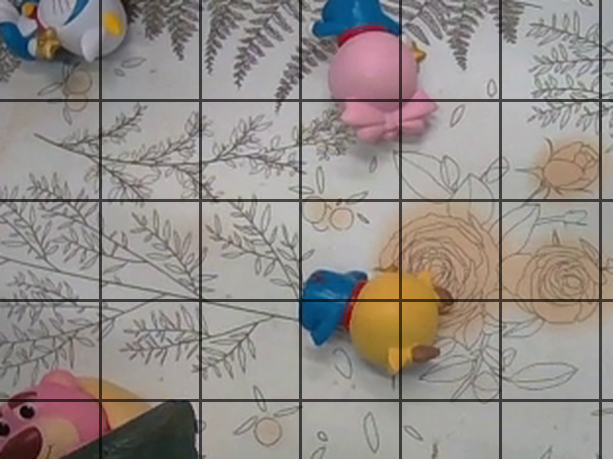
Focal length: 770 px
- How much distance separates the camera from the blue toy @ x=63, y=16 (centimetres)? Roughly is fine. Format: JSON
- {"answer_cm": 29}
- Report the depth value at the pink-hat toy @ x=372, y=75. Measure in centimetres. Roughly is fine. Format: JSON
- {"answer_cm": 25}
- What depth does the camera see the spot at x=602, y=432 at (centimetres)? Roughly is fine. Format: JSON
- {"answer_cm": 23}
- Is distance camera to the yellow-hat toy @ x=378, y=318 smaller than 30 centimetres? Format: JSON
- {"answer": true}
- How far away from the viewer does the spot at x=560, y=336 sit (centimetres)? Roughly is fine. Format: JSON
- {"answer_cm": 24}
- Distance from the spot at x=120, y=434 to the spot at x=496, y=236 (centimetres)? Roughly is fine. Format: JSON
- {"answer_cm": 16}
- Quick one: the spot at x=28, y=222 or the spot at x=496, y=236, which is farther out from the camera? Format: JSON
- {"answer": "spot at x=28, y=222"}
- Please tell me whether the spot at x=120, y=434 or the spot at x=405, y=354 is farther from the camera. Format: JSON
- {"answer": "spot at x=405, y=354"}
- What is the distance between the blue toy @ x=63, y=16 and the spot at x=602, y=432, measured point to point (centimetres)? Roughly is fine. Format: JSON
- {"answer_cm": 23}
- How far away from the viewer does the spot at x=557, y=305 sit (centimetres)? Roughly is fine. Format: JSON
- {"answer_cm": 24}
